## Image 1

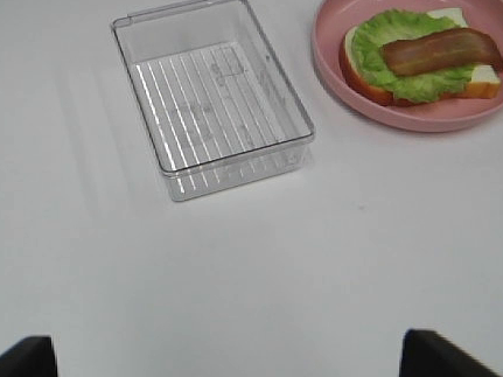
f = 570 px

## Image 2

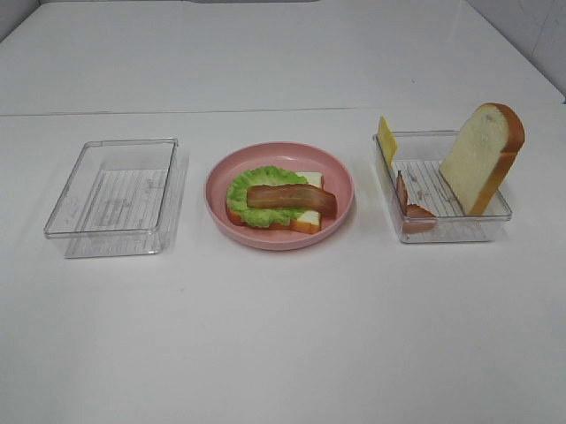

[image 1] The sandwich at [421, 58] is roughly 150 millimeters across.
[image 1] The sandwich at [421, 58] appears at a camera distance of 536 millimeters.
